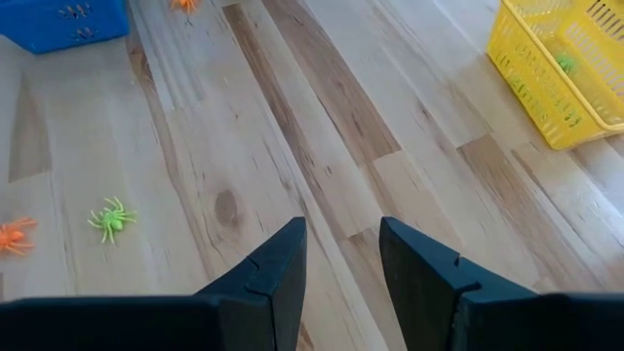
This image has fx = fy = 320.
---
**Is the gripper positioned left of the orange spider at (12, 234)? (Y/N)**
N

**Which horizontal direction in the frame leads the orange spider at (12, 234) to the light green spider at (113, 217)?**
right

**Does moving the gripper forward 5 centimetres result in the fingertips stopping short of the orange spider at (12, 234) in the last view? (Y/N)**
Y

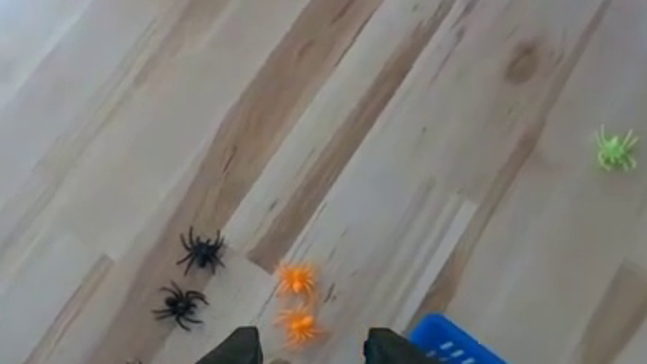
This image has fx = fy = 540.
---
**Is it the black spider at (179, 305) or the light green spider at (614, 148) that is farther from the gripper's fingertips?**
the light green spider

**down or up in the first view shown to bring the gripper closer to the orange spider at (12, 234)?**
down

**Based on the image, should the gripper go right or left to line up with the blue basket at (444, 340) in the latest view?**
right

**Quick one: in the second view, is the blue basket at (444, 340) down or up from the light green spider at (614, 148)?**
down

